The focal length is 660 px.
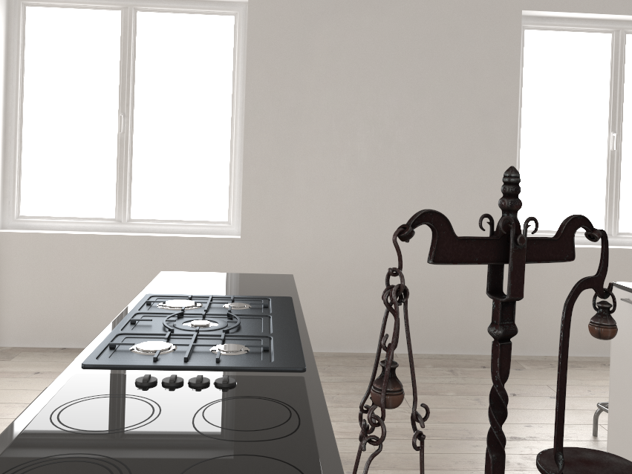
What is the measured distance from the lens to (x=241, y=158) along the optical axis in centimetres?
496

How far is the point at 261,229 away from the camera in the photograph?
15.9 ft

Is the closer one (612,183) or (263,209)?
(263,209)

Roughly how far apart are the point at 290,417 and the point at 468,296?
3.95 m

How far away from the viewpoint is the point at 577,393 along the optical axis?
4.26 metres

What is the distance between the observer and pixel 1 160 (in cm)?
478

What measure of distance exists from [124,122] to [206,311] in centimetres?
315

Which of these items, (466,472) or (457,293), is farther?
(457,293)

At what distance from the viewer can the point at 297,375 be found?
1.53 m

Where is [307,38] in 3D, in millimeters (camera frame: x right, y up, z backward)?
(-65, 1460, -4720)

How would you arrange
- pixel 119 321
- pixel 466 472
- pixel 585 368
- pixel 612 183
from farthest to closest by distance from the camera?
pixel 612 183
pixel 585 368
pixel 466 472
pixel 119 321

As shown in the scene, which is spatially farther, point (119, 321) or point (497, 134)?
point (497, 134)

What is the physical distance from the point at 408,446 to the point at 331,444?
7.65 feet

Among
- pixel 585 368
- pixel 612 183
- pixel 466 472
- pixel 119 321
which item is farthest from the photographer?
pixel 612 183

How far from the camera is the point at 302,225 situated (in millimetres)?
4869

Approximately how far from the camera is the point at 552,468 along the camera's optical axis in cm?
93

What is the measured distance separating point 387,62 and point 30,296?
3.11m

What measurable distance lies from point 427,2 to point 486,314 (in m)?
2.38

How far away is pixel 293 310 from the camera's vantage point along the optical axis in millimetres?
2168

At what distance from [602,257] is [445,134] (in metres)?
4.08

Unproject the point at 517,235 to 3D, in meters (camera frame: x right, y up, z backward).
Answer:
(0.24, 0.00, -0.81)

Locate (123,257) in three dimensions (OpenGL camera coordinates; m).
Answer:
(-1.40, -0.15, -4.79)

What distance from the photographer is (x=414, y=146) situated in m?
4.87
